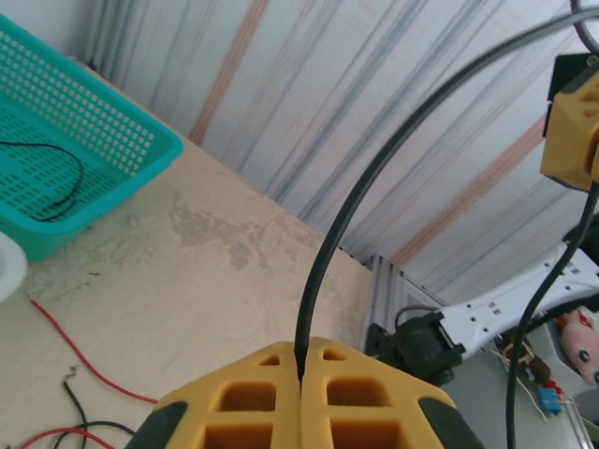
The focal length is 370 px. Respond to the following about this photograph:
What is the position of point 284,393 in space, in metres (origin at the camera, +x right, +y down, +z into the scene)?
(-0.002, 0.031, 0.066)

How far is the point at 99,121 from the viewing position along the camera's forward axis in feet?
1.74

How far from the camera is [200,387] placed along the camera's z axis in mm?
68

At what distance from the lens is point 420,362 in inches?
18.30

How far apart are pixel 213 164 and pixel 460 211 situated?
50.2cm

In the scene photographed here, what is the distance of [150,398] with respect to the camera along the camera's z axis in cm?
37.3

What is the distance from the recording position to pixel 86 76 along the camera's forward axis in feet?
1.68

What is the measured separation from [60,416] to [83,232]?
0.726ft

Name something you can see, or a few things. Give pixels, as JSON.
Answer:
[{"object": "black cable", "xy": [80, 170]}]

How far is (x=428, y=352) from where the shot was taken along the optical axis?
46.4 cm

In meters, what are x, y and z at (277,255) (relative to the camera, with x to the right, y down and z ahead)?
(-0.032, 0.059, 0.639)

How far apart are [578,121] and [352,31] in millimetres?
572

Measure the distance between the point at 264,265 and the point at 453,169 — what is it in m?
0.40

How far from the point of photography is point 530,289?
454mm

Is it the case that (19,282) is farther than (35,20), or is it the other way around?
(35,20)

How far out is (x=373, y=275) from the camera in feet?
2.49

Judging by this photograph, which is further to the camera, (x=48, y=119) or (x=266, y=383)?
(x=48, y=119)

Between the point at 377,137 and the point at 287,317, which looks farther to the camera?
the point at 377,137
